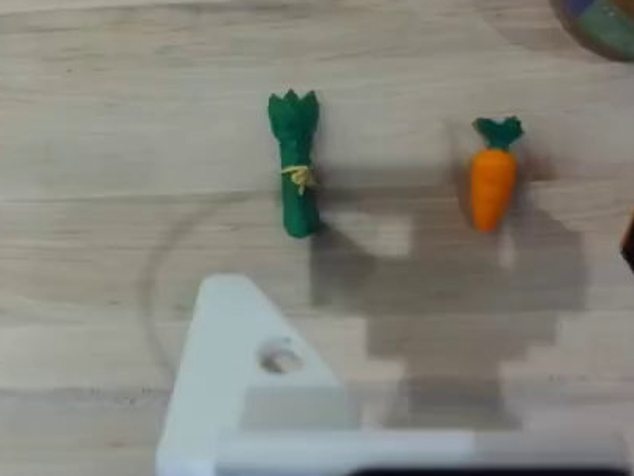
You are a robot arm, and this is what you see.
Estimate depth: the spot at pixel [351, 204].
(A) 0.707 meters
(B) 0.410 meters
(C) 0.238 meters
B
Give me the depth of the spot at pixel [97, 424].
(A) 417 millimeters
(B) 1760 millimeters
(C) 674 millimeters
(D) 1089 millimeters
A
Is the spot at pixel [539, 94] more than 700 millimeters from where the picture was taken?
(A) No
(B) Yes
A
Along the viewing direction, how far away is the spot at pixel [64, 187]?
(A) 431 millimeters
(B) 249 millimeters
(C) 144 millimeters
A
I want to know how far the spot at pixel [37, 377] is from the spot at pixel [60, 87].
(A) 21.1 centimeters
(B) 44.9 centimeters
A
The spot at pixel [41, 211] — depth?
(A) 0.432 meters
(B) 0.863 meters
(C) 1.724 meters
A
